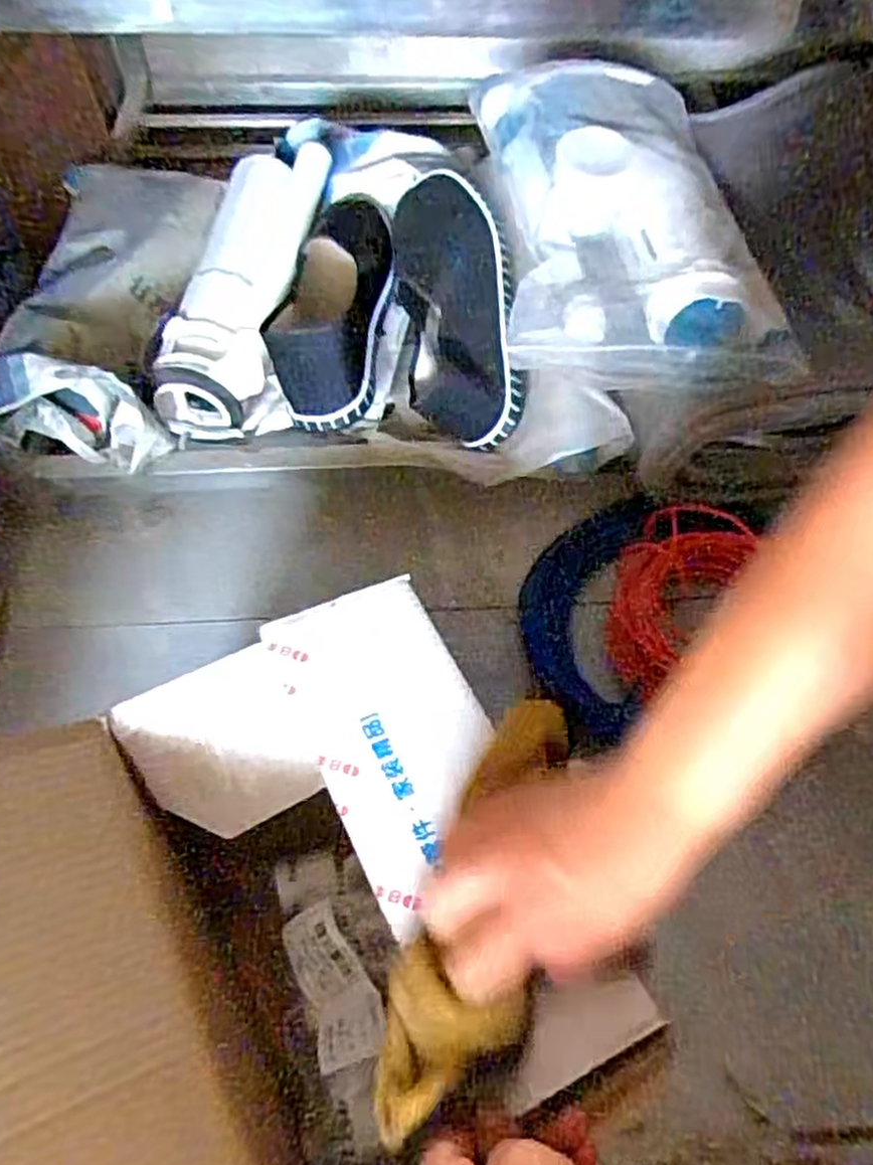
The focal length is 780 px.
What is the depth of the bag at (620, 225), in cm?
65.7
